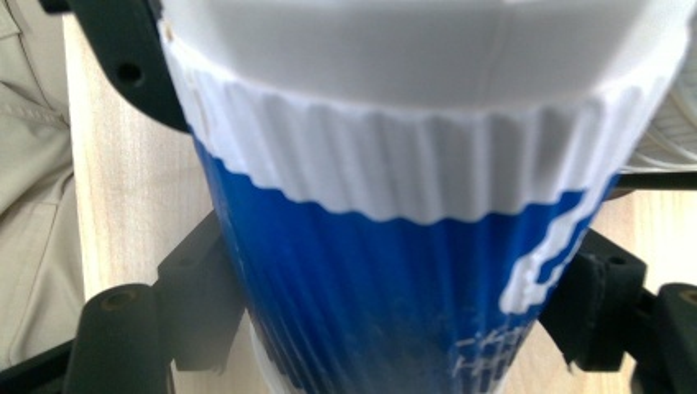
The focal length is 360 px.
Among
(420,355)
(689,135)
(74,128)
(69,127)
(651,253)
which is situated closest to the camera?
(420,355)

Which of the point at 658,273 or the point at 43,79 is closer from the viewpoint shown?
the point at 658,273

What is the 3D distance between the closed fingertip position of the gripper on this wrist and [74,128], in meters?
0.157

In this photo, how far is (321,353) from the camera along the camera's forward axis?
6.7cm

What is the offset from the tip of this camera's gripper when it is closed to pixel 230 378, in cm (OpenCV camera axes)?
(-6.9, 8.7, 6.9)

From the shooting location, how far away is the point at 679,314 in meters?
0.062

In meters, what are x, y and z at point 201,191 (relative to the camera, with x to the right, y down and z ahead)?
(-0.072, -0.003, 0.176)

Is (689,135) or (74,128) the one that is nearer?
(689,135)

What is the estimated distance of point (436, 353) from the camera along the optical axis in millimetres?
63

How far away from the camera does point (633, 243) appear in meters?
0.193

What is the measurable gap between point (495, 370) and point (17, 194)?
30.5 cm

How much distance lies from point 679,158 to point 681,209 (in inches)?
4.43

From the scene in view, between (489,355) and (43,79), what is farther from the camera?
(43,79)

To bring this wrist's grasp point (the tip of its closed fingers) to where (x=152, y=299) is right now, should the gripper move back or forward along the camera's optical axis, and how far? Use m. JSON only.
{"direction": "back", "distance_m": 0.047}

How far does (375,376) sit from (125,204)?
0.523 feet

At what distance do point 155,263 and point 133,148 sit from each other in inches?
2.26

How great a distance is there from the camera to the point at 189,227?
176 millimetres

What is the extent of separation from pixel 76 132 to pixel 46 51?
0.380 ft

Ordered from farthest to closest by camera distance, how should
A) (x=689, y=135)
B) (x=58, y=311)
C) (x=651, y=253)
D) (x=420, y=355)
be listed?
1. (x=58, y=311)
2. (x=651, y=253)
3. (x=689, y=135)
4. (x=420, y=355)

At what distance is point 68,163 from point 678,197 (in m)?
0.397

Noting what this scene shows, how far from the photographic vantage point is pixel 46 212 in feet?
0.811

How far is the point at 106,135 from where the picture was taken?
0.172 m

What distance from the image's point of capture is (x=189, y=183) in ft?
0.578

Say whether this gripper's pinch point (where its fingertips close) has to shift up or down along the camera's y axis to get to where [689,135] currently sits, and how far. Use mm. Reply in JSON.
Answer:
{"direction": "up", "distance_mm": 24}

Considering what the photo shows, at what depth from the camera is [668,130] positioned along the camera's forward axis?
0.353 ft

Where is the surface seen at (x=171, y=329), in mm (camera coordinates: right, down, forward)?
(-35, 26, 70)

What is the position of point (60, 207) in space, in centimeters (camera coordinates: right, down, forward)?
(-20.2, 0.8, 24.9)
